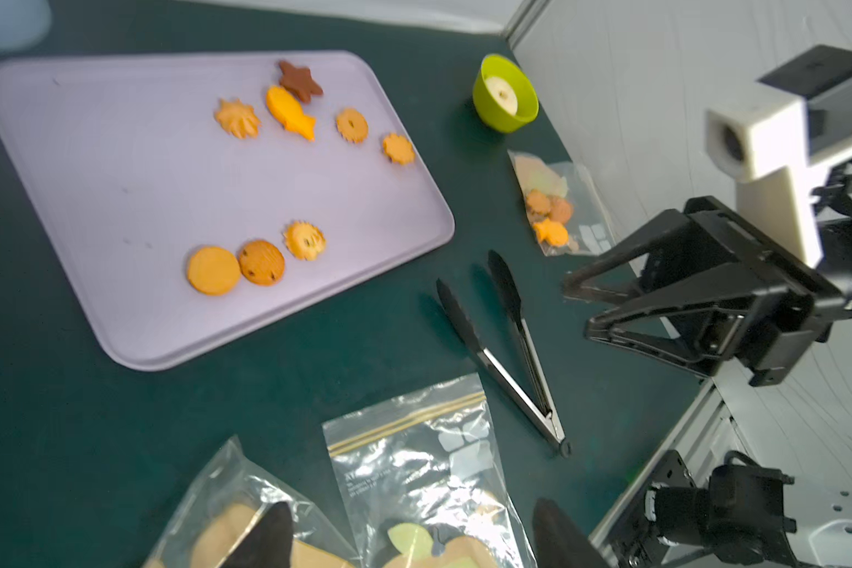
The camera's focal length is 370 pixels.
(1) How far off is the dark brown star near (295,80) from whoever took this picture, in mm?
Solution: 421
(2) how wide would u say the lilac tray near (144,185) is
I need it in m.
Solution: 0.275
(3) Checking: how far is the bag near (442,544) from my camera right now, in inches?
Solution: 13.9
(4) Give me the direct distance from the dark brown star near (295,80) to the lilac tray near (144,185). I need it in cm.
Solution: 20.0
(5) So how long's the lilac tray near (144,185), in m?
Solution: 0.393
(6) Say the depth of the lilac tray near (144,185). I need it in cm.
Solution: 32.7
